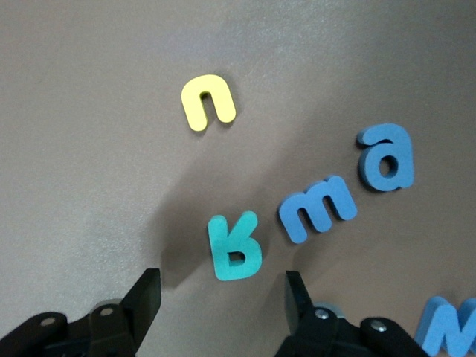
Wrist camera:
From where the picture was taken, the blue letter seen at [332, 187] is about 14.3 centimetres away.
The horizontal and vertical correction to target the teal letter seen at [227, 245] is 0.4 centimetres to the right and 3.0 centimetres up.
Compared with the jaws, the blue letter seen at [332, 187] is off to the right.
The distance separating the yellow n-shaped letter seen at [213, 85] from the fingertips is 11.2 centimetres.
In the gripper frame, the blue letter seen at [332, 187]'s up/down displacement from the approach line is 6.1 centimetres up.
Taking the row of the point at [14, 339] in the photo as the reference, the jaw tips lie above it.
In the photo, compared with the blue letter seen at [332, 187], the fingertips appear lower.
